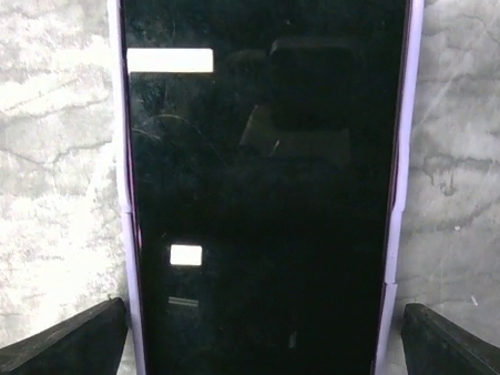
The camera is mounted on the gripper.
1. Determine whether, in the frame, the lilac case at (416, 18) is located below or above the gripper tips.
above
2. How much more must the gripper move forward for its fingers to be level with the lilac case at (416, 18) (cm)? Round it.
approx. 4 cm
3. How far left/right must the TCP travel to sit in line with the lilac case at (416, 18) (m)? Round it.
right 0.04 m
